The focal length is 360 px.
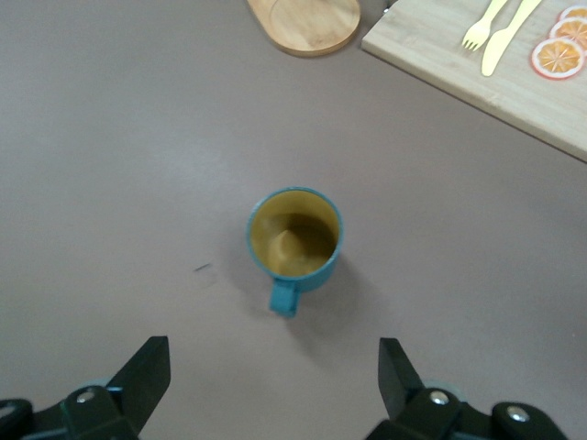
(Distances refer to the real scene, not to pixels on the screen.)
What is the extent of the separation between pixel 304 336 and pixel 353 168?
20.2cm

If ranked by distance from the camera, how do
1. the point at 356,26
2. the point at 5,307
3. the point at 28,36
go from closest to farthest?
1. the point at 5,307
2. the point at 356,26
3. the point at 28,36

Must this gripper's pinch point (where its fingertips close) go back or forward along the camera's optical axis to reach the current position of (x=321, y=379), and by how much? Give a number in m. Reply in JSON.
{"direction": "forward", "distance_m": 0.185}

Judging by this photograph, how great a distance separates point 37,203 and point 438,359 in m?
0.499

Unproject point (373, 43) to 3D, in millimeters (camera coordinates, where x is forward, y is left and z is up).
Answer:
(467, -102, 239)

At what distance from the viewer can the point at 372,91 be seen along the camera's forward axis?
1.515 ft

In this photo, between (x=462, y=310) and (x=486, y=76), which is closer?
(x=462, y=310)

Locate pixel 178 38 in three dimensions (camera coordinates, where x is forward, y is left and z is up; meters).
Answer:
(0.518, 0.173, 0.273)

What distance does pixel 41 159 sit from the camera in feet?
1.518

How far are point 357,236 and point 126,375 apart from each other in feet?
1.011

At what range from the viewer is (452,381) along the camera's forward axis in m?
0.340

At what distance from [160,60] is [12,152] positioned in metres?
0.233

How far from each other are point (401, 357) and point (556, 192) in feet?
1.234

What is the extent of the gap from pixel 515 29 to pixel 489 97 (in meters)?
0.112

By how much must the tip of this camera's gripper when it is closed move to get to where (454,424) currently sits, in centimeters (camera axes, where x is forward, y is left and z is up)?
(-6.9, -5.3, 0.8)

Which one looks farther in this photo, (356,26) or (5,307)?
(356,26)

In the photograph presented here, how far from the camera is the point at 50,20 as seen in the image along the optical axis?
54.9cm

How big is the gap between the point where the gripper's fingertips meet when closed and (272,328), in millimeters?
211

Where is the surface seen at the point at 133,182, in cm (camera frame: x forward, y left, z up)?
(44.0, 20.3, 5.1)

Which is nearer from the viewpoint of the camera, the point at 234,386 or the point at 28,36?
the point at 234,386

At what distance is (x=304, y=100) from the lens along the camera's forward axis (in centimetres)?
46.4

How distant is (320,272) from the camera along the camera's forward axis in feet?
0.971

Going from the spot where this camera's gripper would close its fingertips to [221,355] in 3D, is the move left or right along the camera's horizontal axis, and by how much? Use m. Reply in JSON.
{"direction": "left", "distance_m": 0.067}

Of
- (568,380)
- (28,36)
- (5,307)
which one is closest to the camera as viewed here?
(568,380)

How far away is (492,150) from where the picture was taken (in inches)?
16.56

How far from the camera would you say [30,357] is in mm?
377

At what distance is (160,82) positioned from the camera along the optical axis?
1.615 feet
